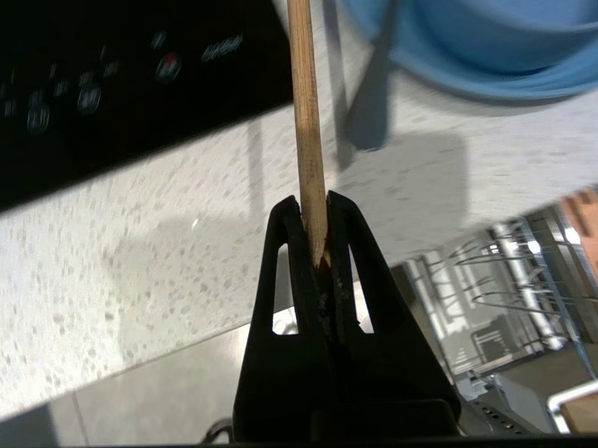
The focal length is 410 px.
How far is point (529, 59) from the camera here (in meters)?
0.200

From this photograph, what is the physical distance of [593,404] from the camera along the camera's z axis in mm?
451

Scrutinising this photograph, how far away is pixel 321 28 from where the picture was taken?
9.13 inches

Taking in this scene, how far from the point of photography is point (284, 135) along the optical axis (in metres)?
0.224

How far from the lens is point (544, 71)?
20.9 centimetres

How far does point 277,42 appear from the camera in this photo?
0.225 metres
